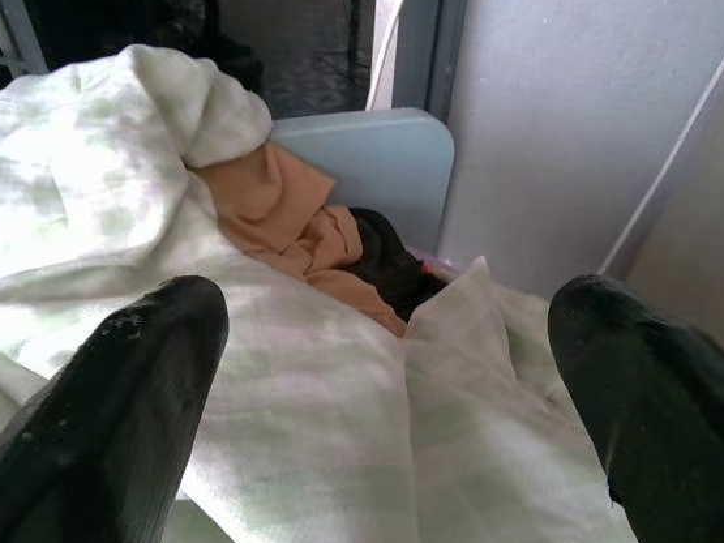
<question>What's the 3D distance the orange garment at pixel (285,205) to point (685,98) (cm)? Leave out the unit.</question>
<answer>59.9</answer>
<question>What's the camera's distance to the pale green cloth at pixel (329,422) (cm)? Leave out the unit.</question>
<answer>12.8</answer>
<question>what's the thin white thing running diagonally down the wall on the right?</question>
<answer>It looks like a thin white cable or cord.</answer>
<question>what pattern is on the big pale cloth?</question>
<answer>It has a faint green-and-white check pattern.</answer>
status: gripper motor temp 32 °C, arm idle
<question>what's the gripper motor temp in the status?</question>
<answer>32 °C</answer>
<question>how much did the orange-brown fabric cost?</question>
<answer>Can't tell its price from a photo.</answer>
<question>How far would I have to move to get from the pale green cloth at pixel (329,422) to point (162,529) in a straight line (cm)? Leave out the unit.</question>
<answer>5.5</answer>
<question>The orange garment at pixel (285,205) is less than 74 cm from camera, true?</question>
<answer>Yes.</answer>
